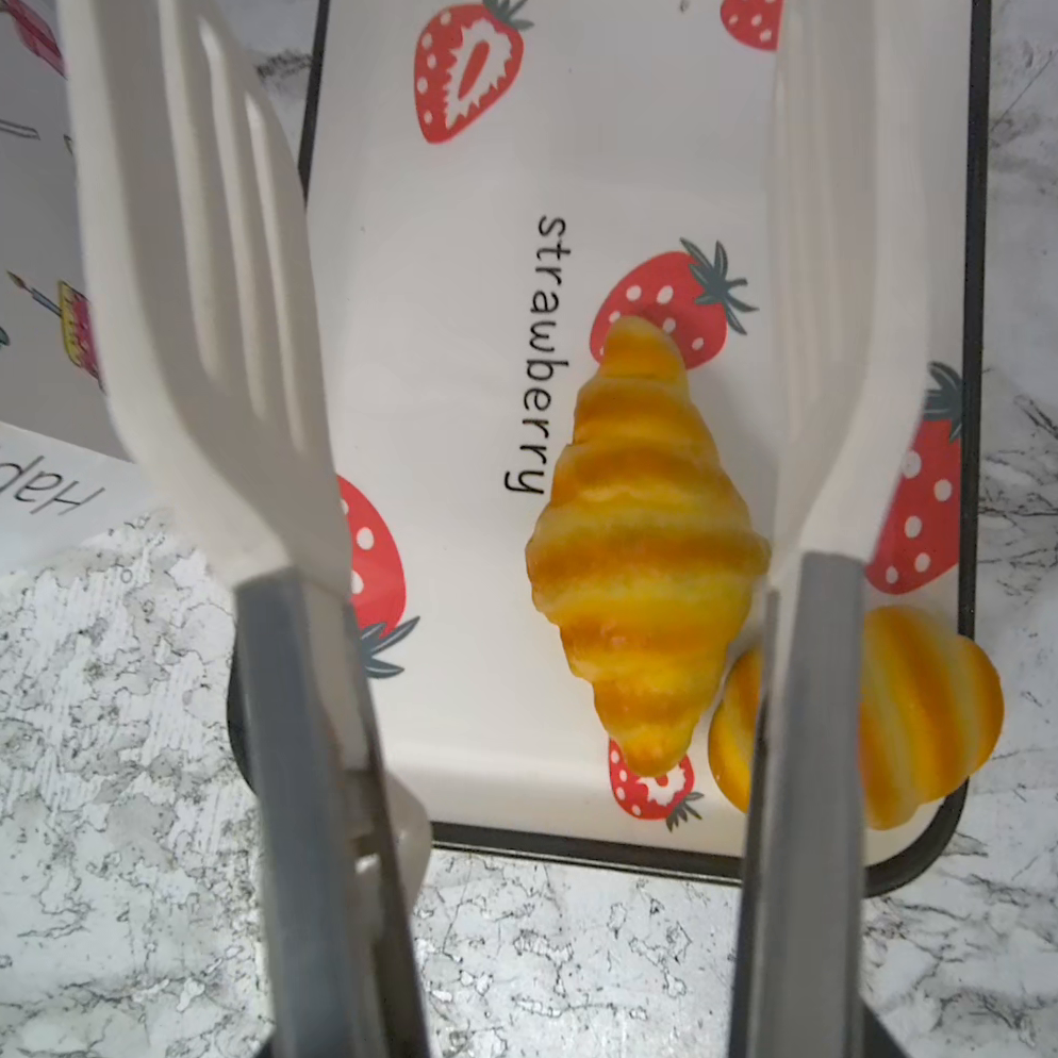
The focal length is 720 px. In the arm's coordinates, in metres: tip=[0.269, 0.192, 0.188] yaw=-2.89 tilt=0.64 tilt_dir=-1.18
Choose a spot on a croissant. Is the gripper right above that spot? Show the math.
Croissant: pixel (649, 549)
Spot straight below the gripper: (625, 795)
Error right in the image ≈ 0.010 m
Error up in the image ≈ 0.077 m
Image right, in the arm's axes = (cos(yaw), sin(yaw)) = (cos(-2.89), sin(-2.89)) = (-0.969, -0.249)
Image up, in the arm's axes = (-sin(yaw), cos(yaw)) = (0.249, -0.969)
Move = error right * image right + error up * image up = 0.010 * (-0.969, -0.249) + 0.077 * (0.249, -0.969) = (0.009, -0.077) m
Goal = tip + move = (0.269, 0.192) + (0.009, -0.077) = (0.278, 0.115) m
Length of the move = sqrt(0.009^2 + (-0.077)^2) = 0.078 m
Lined up (within 0.02 m)? 0.078 >= 0.02, so no
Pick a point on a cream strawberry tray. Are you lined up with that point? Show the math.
Cream strawberry tray: pixel (535, 115)
Spot straight below the gripper: (625, 795)
Error right in the image ≈ -0.034 m
Error up in the image ≈ 0.257 m
Image right, in the arm's axes = (cos(yaw), sin(yaw)) = (cos(-2.89), sin(-2.89)) = (-0.969, -0.249)
Image up, in the arm's axes = (-sin(yaw), cos(yaw)) = (0.249, -0.969)
Move = error right * image right + error up * image up = -0.034 * (-0.969, -0.249) + 0.257 * (0.249, -0.969) = (0.097, -0.241) m
Goal = tip + move = (0.269, 0.192) + (0.097, -0.241) = (0.366, -0.049) m
Length of the move = sqrt(0.097^2 + (-0.241)^2) = 0.260 m
Lined up (within 0.02 m)? 0.260 >= 0.02, so no
